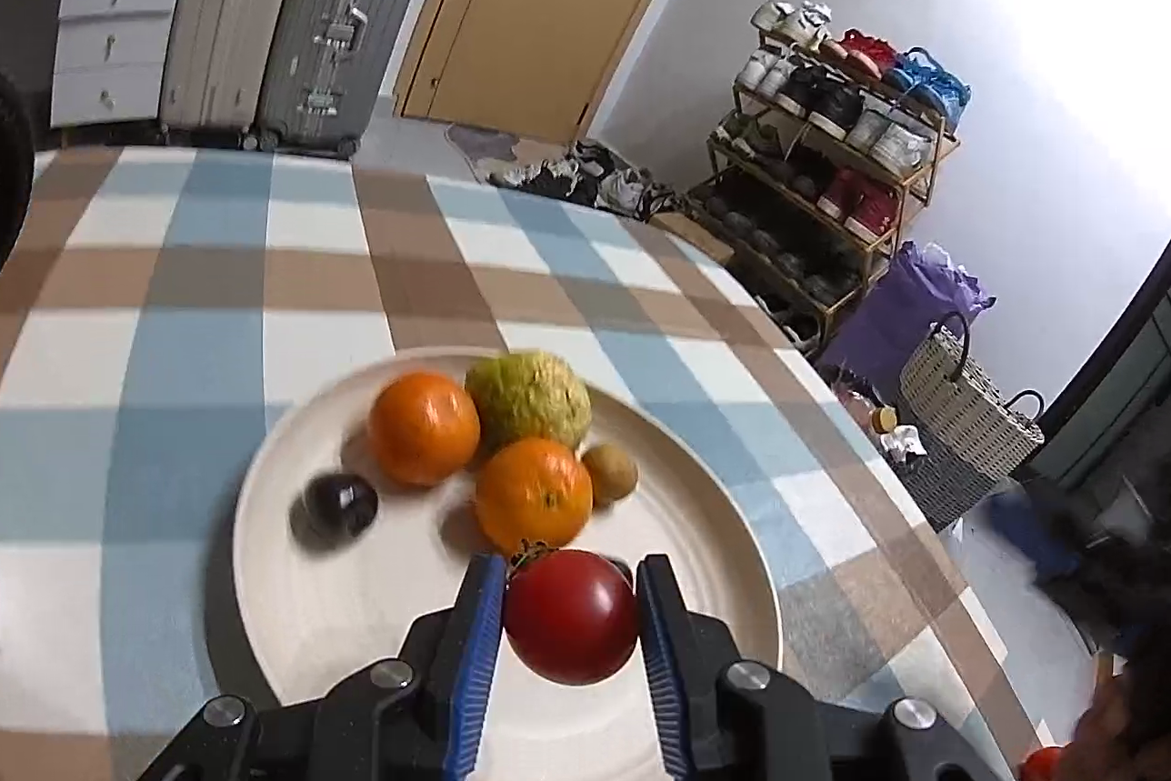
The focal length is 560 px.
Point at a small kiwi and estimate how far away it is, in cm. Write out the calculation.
Pixel: (610, 475)
Opposite edges: (603, 444), (621, 500)
Size in the image = √((621 − 603)² + (500 − 444)²) = 59 px
Real size ≈ 2.7 cm
Distance = focal length × real size ÷ size in the image = 560 × 2.7 ÷ 59 = 25.6 cm
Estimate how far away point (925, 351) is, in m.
1.07
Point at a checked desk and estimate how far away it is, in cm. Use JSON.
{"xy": [158, 345], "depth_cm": 21.9}
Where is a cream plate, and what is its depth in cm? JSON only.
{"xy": [704, 573], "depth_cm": 25.2}
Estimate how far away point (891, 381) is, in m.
1.30
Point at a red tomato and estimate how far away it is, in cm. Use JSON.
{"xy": [572, 615], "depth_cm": 10.7}
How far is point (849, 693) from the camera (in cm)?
24.4
